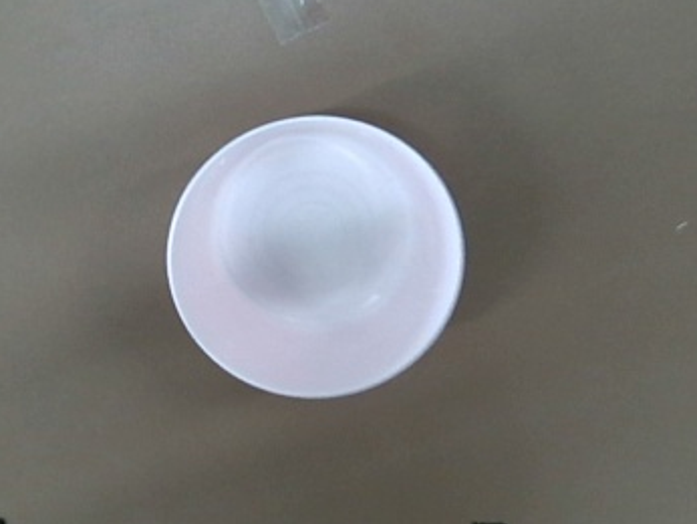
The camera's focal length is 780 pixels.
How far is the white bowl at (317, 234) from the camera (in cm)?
32.6
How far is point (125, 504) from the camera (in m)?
0.394
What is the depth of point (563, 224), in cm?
35.6
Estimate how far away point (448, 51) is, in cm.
33.4
